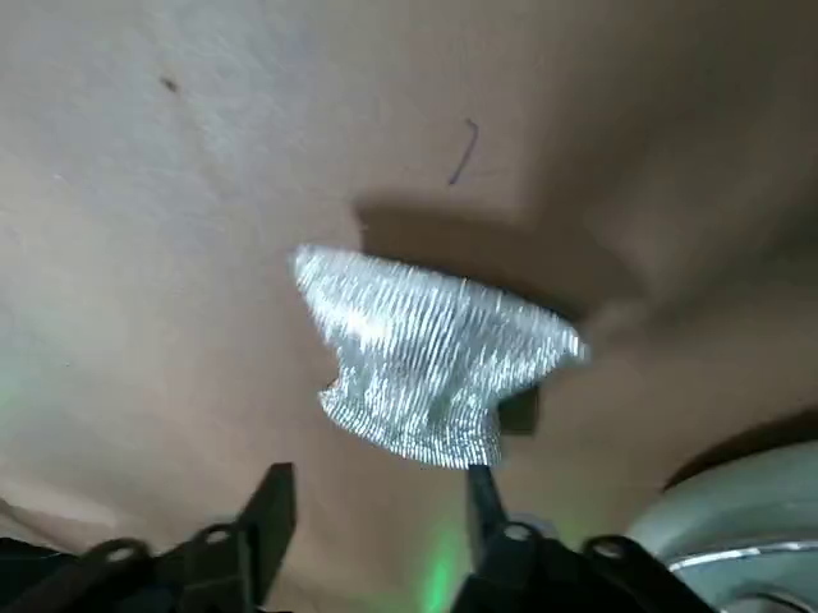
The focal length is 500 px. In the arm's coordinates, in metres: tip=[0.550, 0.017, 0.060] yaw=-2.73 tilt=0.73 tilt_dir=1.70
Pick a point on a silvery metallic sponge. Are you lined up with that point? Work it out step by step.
Silvery metallic sponge: at (427, 353)
Going straight down, the gripper lands at: (406, 403)
Offset right in the image ≈ 0.007 m
Offset up in the image ≈ 0.029 m
Image right, in the arm's axes = (cos(yaw), sin(yaw)) = (cos(-2.73), sin(-2.73)) = (-0.916, -0.400)
Image up, in the arm's axes = (-sin(yaw), cos(yaw)) = (0.400, -0.916)
Move = offset right * image right + offset up * image up = 0.007 * (-0.916, -0.400) + 0.029 * (0.400, -0.916) = (0.005, -0.029) m
Target = tip + move = (0.550, 0.017) + (0.005, -0.029) = (0.555, -0.012) m
Distance to move = sqrt(0.005^2 + (-0.029)^2) = 0.029 m
Lined up (within 0.02 m)? 0.029 >= 0.02, so no
